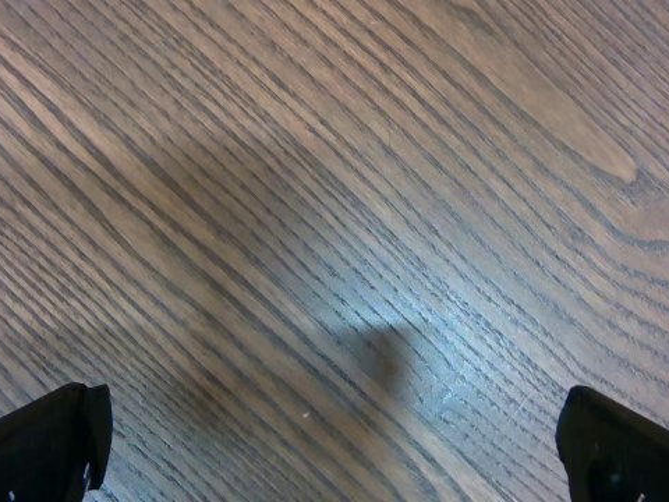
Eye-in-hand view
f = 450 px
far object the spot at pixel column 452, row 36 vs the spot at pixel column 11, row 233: The spot at pixel column 452, row 36
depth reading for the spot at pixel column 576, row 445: 9.0 centimetres
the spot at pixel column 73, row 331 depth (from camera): 13.6 centimetres
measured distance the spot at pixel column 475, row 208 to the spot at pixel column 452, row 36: 6.5 centimetres
